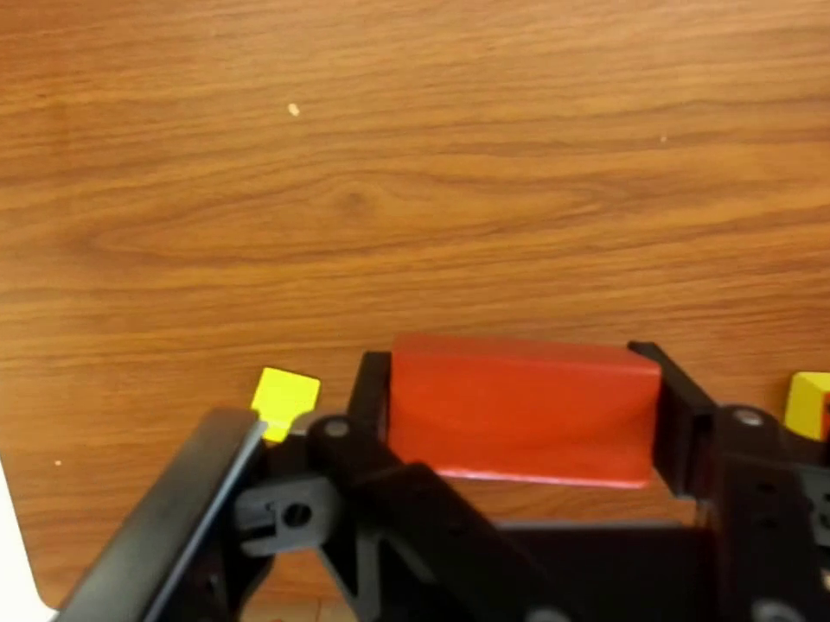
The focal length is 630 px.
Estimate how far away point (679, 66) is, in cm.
28.4
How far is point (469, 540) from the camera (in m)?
0.083
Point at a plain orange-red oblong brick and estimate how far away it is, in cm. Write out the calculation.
Position in the image: (522, 415)
Edges: (519, 481), (528, 340)
Span in the image = sqrt((528 - 519)^2 + (481 - 340)^2) = 141 px
Actual span ≈ 3.3 cm
Depth = focal length * actual span / span in the image = 630 * 3.3 / 141 = 14.7 cm
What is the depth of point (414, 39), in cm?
28.7
